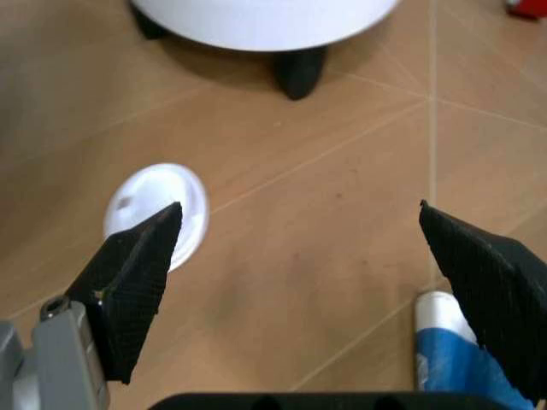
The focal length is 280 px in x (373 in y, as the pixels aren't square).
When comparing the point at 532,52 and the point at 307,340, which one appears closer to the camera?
the point at 307,340

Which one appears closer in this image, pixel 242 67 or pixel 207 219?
pixel 207 219

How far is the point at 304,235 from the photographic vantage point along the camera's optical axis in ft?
0.871

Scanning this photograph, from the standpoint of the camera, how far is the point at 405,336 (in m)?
0.227

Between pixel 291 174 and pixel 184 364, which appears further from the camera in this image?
pixel 291 174

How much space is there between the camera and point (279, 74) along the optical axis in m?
0.340

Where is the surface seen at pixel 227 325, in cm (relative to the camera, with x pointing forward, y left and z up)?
(22.9, 3.5, -7.6)

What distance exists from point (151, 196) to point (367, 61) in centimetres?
30.9

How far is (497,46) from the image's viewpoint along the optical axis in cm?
39.5

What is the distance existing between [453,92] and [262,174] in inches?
10.57

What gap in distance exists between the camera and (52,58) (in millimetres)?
376

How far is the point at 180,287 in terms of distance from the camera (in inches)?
9.57

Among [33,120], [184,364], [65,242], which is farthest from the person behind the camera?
[33,120]

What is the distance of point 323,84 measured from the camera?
356 mm

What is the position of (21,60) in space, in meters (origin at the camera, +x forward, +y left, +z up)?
(0.374, 0.342, 0.150)

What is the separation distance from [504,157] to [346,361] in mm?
264

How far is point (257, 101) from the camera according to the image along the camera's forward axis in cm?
34.3

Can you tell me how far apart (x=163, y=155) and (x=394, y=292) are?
0.848 feet

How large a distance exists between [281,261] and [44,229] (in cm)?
23.3

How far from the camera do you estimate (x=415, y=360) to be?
220 millimetres

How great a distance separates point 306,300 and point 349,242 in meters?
0.062

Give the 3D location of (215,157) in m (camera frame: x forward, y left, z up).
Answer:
(0.305, 0.060, 0.040)

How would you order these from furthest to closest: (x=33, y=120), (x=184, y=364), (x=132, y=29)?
(x=132, y=29) > (x=33, y=120) > (x=184, y=364)
